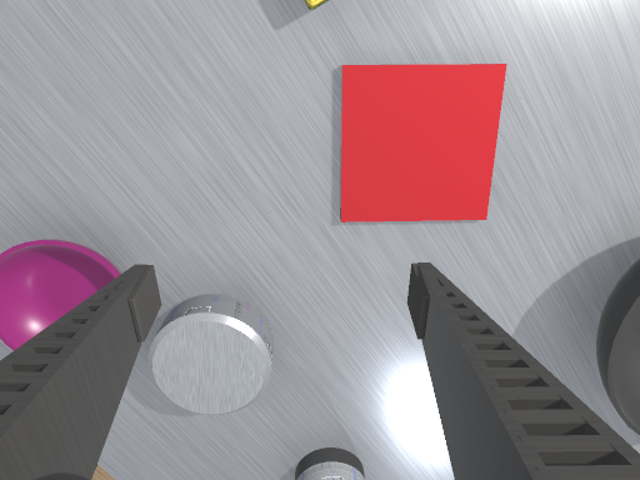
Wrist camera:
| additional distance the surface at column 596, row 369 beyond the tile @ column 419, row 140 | 7.8 cm. |
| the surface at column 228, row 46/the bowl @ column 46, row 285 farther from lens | The bowl @ column 46, row 285. |
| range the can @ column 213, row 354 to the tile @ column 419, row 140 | 19.6 cm. |
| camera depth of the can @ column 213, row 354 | 31.6 cm. |
